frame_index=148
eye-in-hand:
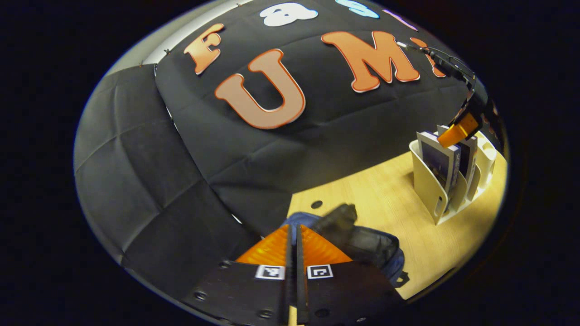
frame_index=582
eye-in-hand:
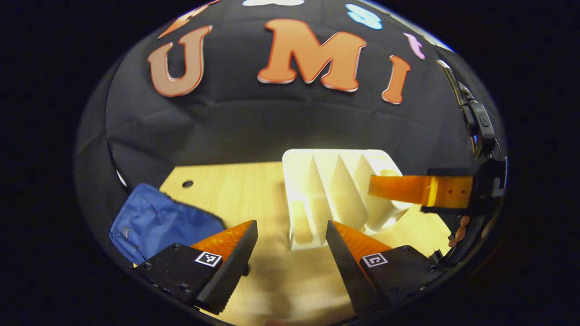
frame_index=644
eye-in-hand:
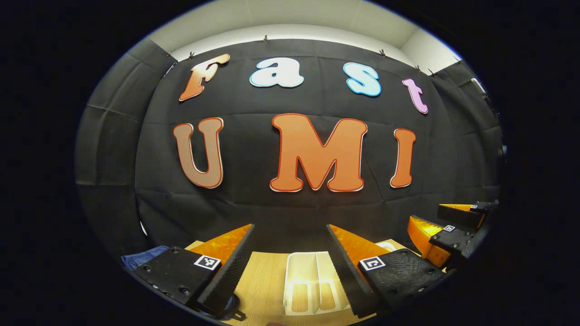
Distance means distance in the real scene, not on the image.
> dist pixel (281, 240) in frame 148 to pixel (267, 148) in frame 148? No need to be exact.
55 cm or so.
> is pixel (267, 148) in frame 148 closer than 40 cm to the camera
no
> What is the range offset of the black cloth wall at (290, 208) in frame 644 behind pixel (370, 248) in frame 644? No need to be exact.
Roughly 46 cm farther from the camera.
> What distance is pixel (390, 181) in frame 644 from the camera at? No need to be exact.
Close to 48 cm.
